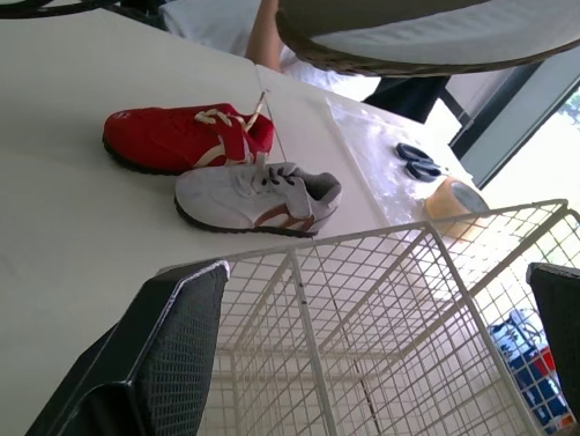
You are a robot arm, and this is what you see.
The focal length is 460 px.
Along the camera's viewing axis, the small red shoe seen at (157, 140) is 41.9 cm out.
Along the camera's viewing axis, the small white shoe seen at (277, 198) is 43.2 cm out.
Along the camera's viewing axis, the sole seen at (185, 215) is 42.5 cm out.
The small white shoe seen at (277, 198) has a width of 6.9 cm.
